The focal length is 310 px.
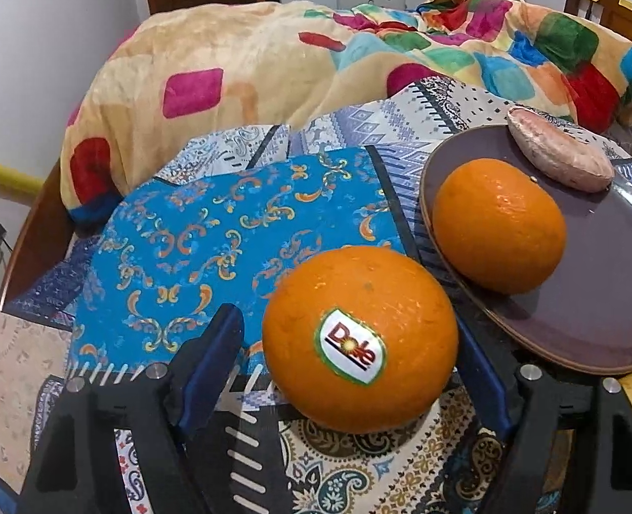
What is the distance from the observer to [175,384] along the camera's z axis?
73mm

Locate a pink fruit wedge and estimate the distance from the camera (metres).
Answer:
[558,148], 0.158 metres

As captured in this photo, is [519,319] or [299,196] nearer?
[519,319]

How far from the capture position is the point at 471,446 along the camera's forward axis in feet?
0.32

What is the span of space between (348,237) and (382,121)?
8.73 inches

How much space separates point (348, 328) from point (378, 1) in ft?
5.52

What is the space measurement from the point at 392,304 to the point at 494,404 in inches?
1.55

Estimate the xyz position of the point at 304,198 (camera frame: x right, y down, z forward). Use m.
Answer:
(-0.007, -0.034, 0.183)

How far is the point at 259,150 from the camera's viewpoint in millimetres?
319

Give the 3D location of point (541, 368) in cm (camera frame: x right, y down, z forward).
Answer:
(6.0, 3.2, 6.4)

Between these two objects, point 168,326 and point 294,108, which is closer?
point 168,326

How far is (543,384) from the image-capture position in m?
0.06

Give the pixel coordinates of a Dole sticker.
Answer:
(361,339)

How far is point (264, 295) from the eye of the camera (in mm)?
148

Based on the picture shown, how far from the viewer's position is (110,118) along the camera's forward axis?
0.38m

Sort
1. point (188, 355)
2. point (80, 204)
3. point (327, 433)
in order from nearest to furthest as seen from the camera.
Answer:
point (188, 355), point (327, 433), point (80, 204)

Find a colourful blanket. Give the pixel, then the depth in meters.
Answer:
(292, 52), 0.383 meters

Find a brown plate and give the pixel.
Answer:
(616, 285)

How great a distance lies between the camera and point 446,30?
2.268 ft

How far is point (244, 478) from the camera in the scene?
0.320ft

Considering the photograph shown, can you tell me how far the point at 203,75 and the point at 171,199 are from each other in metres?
0.29
